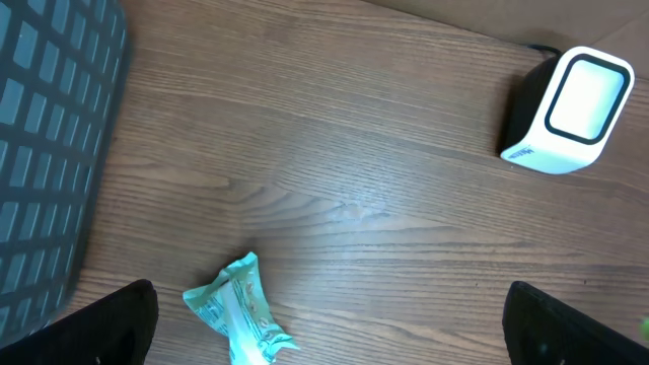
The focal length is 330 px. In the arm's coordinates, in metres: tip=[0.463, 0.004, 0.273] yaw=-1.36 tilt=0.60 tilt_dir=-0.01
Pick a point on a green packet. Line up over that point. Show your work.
Green packet: pixel (228, 303)
Spot straight below the gripper: (287, 244)
Error right in the picture ~ -0.056 m
Error up in the picture ~ -0.053 m
Picture right, in the arm's axes = (cos(yaw), sin(yaw)) = (cos(-1.36), sin(-1.36)) = (0.209, -0.978)
Picture up, in the arm's axes = (-sin(yaw), cos(yaw)) = (0.978, 0.209)
Move = error right * picture right + error up * picture up = -0.056 * (0.209, -0.978) + (-0.053) * (0.978, 0.209) = (-0.064, 0.044) m
Goal = tip + move = (0.463, 0.004) + (-0.064, 0.044) = (0.399, 0.048) m
Distance to move = sqrt((-0.064)**2 + 0.044**2) = 0.078 m
Lined up to begin with (within 0.02 m)? 0.078 >= 0.02, so no
